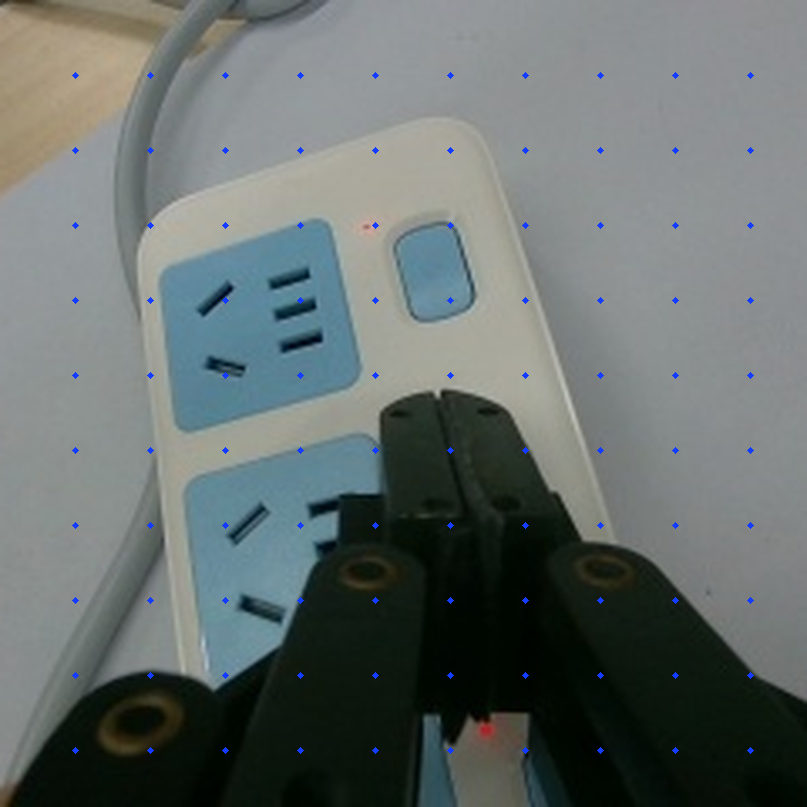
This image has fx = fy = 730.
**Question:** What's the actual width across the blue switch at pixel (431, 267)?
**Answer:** 1.2 centimeters

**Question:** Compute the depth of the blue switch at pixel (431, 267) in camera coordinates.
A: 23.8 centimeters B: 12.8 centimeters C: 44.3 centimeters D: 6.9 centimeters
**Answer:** B

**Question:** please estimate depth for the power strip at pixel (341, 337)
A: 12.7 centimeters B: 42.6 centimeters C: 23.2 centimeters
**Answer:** A

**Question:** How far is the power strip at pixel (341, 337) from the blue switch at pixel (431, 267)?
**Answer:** 2.0 centimeters

